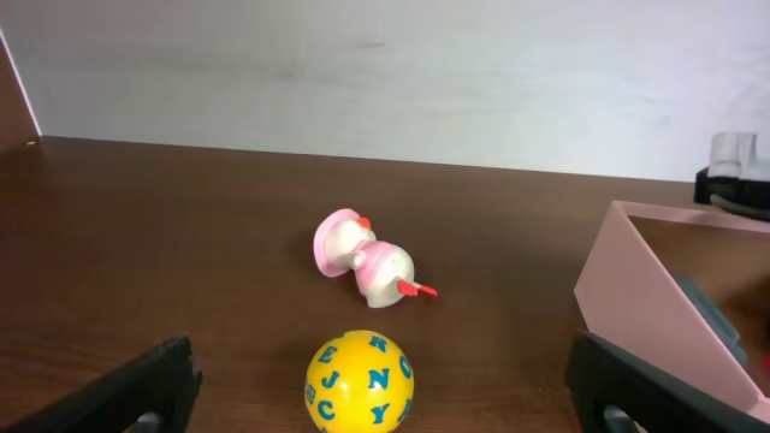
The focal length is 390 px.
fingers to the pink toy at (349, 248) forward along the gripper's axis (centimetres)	23.1
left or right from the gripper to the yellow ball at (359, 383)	left
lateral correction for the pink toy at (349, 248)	left
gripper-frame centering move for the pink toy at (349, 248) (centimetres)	left 3.3 and down 10.6
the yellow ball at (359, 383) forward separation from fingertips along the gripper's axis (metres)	0.087
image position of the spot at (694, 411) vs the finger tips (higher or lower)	lower
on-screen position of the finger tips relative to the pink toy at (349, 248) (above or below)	below
